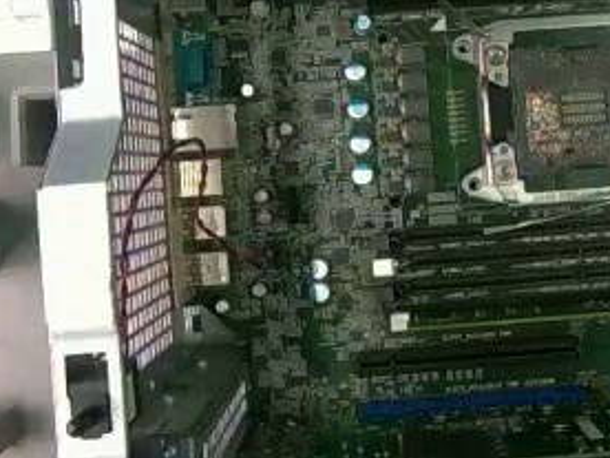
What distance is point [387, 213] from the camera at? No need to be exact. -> Approximately 0.36 m.
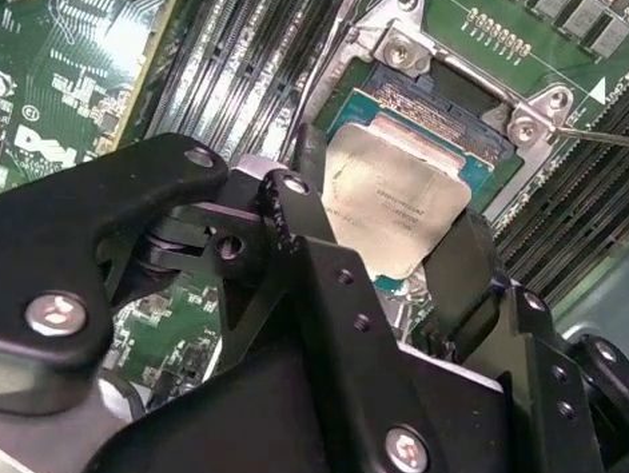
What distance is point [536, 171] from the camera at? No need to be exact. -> Approximately 0.17 m.
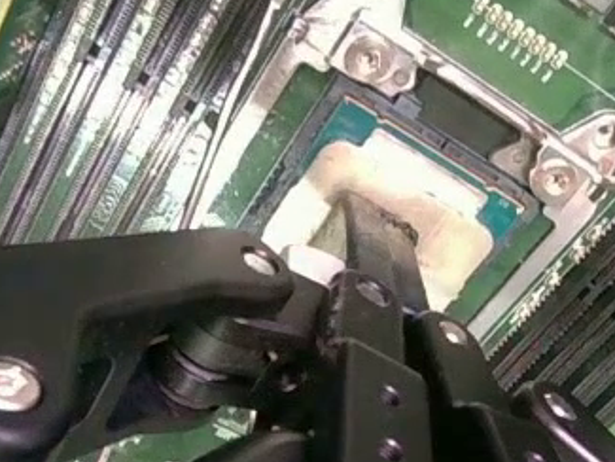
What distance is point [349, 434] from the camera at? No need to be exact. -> Approximately 0.08 m.
